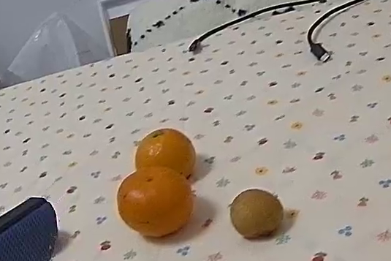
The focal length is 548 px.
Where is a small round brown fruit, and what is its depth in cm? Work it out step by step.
Pixel: (254, 211)
Edges: (233, 226), (281, 202)
Apparent size = √((281 - 233)² + (226 - 202)²) = 54 px
Actual size ≈ 2.8 cm
Distance from the camera = focal length · actual size / apparent size = 548 · 2.8 / 54 = 28.4 cm
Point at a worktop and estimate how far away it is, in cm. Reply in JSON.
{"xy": [285, 74], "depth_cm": 45.9}
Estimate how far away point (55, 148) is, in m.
0.453
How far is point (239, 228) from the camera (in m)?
0.284
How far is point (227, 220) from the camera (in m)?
0.308
